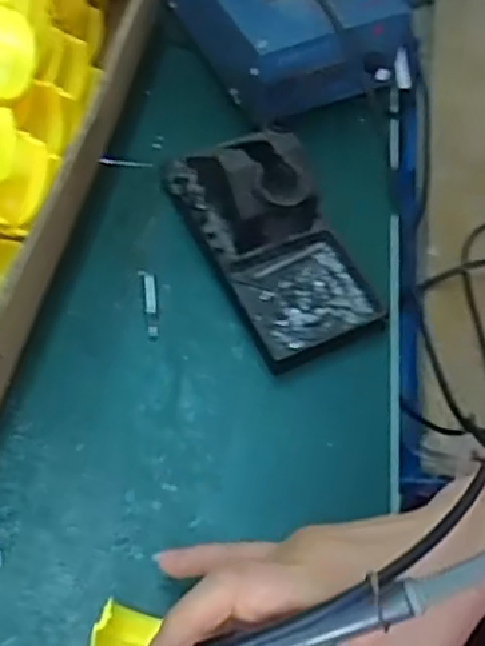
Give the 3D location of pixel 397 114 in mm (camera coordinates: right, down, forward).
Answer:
(109, -149, 542)

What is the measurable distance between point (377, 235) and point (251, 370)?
12.7 cm

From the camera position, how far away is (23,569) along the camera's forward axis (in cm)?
37.0

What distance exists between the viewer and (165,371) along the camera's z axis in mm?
429

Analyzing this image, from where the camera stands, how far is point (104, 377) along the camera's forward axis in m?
0.43

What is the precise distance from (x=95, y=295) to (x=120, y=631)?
7.54 inches

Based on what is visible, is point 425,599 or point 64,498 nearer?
point 425,599

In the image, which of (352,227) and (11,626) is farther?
(352,227)

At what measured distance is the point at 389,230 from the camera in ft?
1.64

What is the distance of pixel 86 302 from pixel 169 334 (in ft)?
0.18

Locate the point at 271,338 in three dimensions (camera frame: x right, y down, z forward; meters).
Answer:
(0.016, 0.008, 0.436)

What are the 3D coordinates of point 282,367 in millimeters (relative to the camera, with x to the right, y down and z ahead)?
(22, 24, 432)

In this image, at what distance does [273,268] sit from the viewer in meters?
0.46

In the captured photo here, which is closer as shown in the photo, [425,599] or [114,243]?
[425,599]

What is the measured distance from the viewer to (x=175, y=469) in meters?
0.40

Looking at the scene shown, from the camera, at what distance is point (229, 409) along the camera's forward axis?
0.42 metres

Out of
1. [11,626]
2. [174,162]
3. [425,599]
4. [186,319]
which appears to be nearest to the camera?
[425,599]

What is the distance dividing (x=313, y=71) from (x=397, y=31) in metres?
0.07

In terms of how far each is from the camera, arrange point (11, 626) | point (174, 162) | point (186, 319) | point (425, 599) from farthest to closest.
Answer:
point (174, 162) > point (186, 319) > point (11, 626) > point (425, 599)

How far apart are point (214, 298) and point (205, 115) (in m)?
0.15

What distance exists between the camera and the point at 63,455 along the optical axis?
0.40 metres

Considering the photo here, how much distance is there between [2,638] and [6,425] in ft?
0.35

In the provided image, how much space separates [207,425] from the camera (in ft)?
1.36
